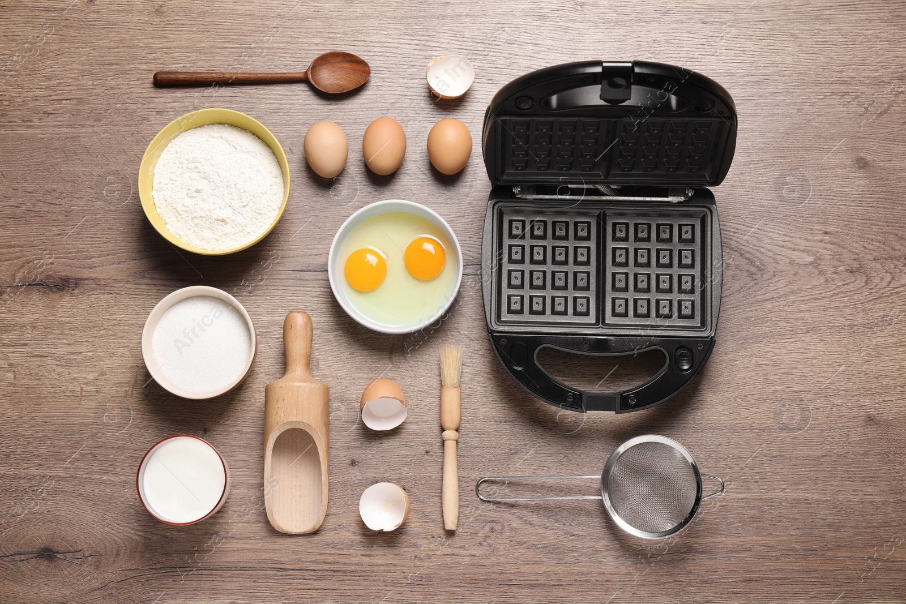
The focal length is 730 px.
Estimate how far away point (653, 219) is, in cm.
70.1
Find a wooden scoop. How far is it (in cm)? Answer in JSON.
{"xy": [295, 437], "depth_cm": 69.6}
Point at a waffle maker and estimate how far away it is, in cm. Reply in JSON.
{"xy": [605, 221], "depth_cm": 70.2}
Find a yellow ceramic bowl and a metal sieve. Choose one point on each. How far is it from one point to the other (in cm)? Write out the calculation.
Yellow ceramic bowl: pixel (179, 131), depth ≈ 70.7 cm
Metal sieve: pixel (640, 486), depth ≈ 69.5 cm
Gap in the image plane ≈ 55.7 cm
Depth gap = 70.7 - 69.5 = 1.2 cm
Straight-line distance = √(gap in the image plane² + depth gap²) = √(55.7² + 1.2²) = 55.7 cm
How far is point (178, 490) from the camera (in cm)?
68.2
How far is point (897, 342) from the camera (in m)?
0.72
